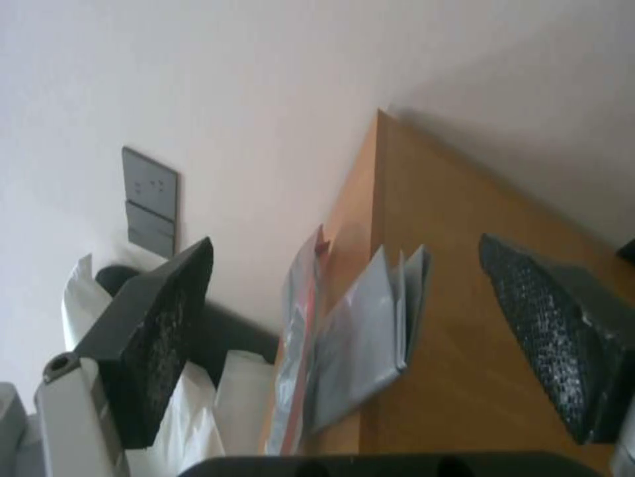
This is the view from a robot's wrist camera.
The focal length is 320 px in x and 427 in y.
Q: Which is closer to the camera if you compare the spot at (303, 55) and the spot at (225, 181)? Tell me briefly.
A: The spot at (303, 55) is in front.
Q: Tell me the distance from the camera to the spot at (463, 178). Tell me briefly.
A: 381 millimetres from the camera.
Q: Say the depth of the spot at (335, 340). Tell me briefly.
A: Looks like 229 millimetres.
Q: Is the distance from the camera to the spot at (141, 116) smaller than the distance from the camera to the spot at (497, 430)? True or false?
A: False.
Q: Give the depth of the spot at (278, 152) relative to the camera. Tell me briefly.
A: It's 458 millimetres away.
